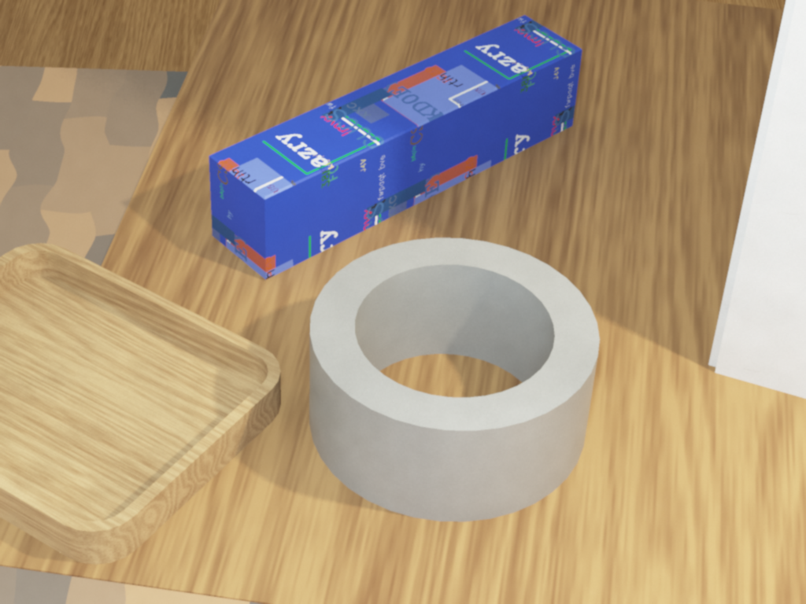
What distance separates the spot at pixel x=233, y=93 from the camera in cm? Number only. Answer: 84.8
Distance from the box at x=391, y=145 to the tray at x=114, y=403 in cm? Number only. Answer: 17.1
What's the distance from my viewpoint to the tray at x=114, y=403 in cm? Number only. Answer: 67.5
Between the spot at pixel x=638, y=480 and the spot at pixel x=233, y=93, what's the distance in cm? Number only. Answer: 31.0
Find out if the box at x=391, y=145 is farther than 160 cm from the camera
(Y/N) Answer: N
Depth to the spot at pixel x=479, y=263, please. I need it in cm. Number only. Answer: 67.9
